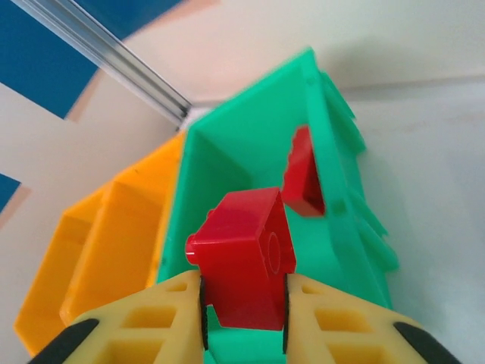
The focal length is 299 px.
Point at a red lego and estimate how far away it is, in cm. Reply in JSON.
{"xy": [244, 261], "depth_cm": 7.7}
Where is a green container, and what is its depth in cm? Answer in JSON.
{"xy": [227, 144], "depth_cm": 25.8}
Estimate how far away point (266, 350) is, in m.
0.154
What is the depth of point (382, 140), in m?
0.217
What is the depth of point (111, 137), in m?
0.488
